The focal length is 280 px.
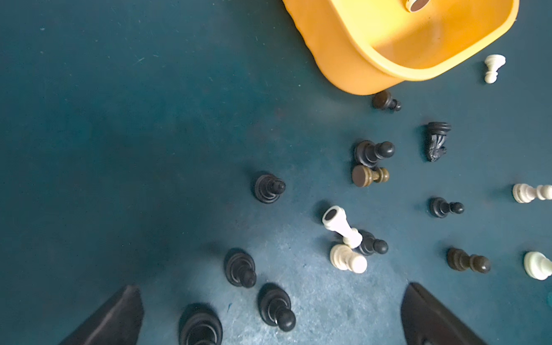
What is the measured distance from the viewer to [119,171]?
0.567 feet

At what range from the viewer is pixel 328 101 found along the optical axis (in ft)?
0.72

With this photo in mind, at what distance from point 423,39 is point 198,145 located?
217mm

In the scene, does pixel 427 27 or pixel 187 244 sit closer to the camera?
pixel 187 244

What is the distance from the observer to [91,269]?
0.16 metres

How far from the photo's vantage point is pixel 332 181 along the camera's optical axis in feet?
0.70

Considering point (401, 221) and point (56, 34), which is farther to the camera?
point (401, 221)

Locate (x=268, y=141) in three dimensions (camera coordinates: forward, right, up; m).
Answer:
(0.203, -0.006, 0.022)

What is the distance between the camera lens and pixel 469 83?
0.26 metres

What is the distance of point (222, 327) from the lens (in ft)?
0.59

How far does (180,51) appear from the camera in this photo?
0.19m

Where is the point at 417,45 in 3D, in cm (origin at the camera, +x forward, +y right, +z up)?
(24.6, 12.6, 10.6)

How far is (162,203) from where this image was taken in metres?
0.18

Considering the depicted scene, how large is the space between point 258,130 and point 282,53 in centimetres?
6.3

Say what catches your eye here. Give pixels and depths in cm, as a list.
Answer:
- dark pawn (276, 310): 17.0 cm

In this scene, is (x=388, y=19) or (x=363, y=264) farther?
(x=388, y=19)

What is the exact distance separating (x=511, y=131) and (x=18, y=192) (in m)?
0.39

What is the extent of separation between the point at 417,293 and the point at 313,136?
137 mm
